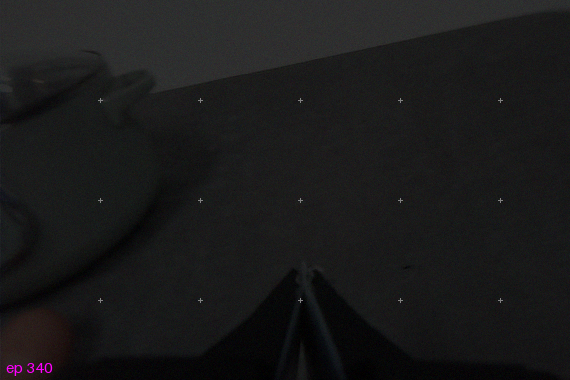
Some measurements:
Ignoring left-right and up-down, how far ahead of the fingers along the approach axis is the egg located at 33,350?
About 88 mm.

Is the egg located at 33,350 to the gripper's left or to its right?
Left.

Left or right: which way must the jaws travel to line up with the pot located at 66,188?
Left.

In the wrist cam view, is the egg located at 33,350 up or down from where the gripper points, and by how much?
Down by 105 mm.

